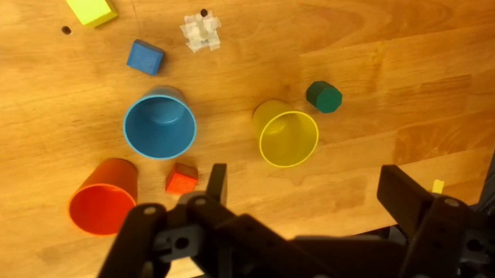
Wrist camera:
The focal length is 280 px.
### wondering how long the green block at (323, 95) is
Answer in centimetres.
5.1 centimetres

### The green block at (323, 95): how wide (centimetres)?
3.6 centimetres

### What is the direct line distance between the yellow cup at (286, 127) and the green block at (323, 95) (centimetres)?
7.6 centimetres

